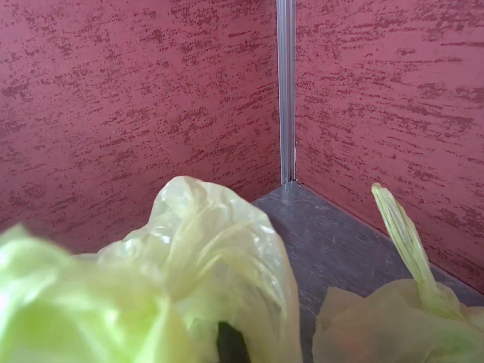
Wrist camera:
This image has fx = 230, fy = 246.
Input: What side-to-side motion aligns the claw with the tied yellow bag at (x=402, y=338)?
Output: right 199 mm
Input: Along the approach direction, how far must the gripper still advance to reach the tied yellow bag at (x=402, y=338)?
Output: approx. 85 mm
